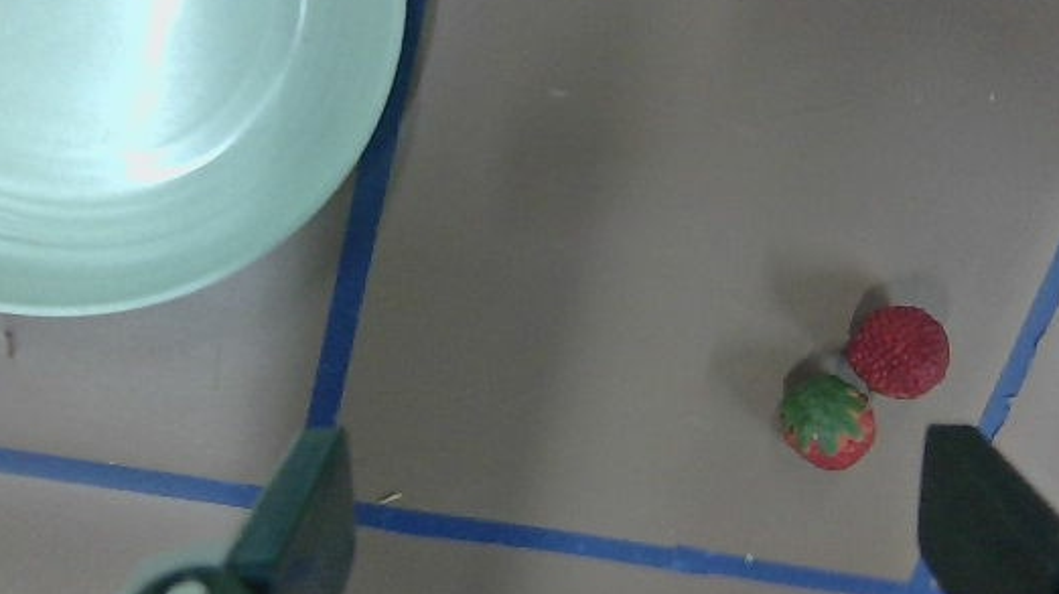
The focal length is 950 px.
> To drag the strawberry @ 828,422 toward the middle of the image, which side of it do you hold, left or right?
left
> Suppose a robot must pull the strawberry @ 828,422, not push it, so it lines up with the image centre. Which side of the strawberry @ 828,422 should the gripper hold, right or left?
left
